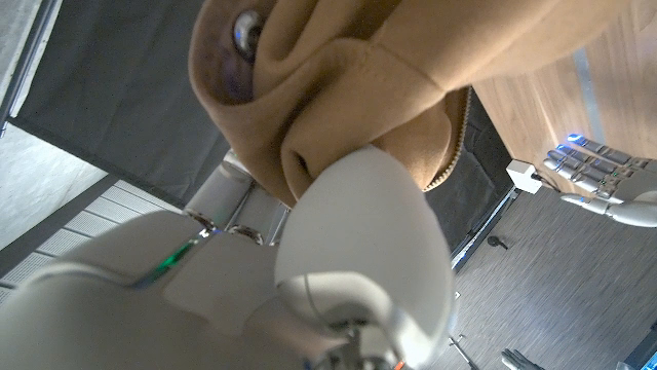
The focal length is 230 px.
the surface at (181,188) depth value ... 74.5 cm
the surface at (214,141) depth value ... 70.3 cm
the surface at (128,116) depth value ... 64.1 cm
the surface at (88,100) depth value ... 61.1 cm
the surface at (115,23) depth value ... 55.2 cm
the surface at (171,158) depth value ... 70.4 cm
